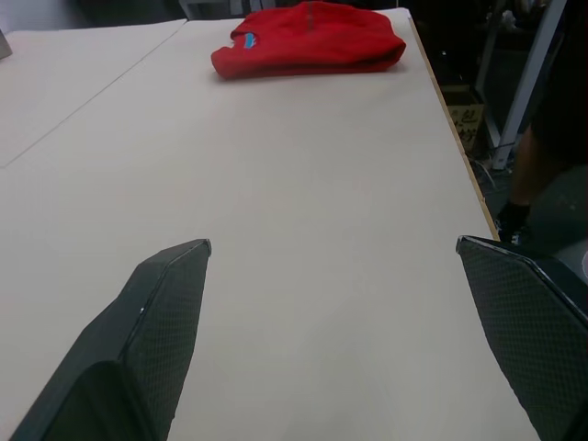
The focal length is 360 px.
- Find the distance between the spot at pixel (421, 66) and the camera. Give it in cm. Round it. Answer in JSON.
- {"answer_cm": 40}
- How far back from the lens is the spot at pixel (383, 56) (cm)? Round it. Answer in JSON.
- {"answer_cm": 40}
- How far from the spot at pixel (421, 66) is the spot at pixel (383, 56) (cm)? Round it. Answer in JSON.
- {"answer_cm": 5}
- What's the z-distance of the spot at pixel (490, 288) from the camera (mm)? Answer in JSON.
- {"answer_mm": 86}
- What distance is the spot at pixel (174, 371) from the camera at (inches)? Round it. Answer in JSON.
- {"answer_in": 3}
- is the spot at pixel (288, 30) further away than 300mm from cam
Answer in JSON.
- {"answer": true}
